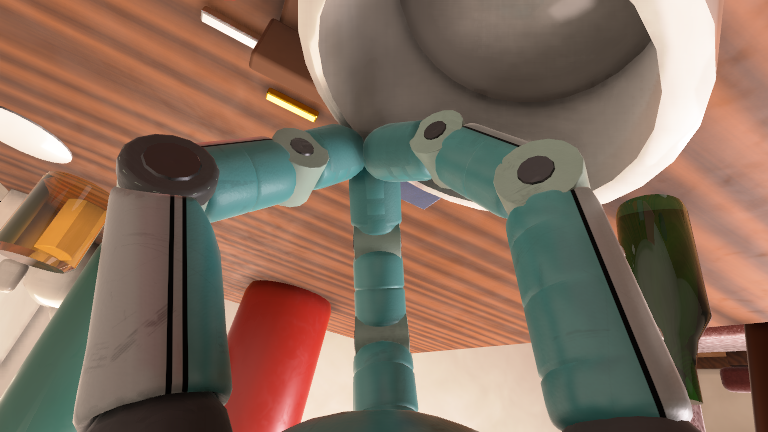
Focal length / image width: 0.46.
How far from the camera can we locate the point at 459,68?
13.8 cm

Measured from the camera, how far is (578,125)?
0.383ft

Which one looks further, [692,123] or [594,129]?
[594,129]

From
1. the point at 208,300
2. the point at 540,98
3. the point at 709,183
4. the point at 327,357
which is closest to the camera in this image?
the point at 208,300

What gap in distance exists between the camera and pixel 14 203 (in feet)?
2.31

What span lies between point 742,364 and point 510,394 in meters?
1.48

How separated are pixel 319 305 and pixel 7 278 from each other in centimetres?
76.9

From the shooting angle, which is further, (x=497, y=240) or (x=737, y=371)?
(x=737, y=371)

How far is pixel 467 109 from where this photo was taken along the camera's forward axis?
142mm

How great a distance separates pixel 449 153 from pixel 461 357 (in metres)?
2.77

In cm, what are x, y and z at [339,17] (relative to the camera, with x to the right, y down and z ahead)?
(-1.2, -5.3, 9.7)

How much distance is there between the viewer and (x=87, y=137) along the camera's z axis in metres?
0.48

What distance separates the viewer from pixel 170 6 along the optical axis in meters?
0.28

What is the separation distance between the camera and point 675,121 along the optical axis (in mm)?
69

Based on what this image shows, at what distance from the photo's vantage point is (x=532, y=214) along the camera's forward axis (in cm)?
6.9

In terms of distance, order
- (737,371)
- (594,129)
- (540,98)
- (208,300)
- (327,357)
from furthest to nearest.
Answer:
(327,357) → (737,371) → (540,98) → (594,129) → (208,300)

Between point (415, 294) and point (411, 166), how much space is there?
2.272 feet

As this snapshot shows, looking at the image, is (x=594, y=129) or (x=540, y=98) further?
(x=540, y=98)

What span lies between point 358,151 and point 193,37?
0.899 feet

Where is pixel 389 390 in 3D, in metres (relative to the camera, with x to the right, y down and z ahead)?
(0.002, 0.050, 0.104)

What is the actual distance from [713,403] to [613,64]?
13.904ft

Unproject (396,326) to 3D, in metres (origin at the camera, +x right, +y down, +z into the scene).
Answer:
(0.004, 0.036, 0.120)

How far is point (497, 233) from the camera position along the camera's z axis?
482mm
